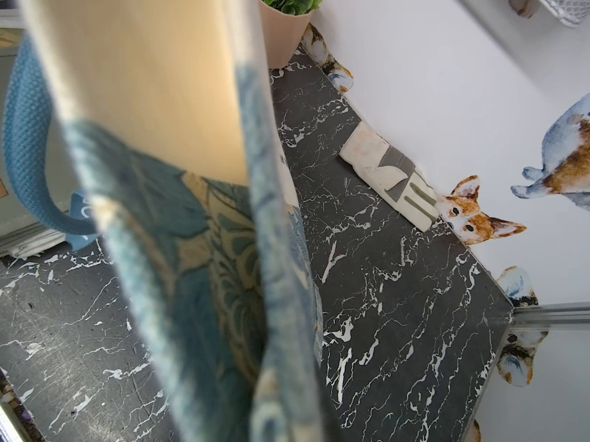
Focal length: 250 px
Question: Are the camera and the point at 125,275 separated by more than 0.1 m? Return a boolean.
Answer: False

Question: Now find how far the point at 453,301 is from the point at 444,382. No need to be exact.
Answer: Close to 0.15 m.

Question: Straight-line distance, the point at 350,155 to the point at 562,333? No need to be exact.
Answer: roughly 0.55 m

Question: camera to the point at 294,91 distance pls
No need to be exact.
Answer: Close to 0.56 m.

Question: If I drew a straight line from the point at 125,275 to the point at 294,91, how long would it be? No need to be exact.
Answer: 0.58 m or so.

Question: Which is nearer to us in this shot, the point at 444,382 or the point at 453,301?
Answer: Going with the point at 444,382.

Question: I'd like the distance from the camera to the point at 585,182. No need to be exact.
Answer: The camera is 0.40 m from the point at 585,182.

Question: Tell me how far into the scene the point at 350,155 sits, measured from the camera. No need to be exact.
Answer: 0.54 m from the camera.

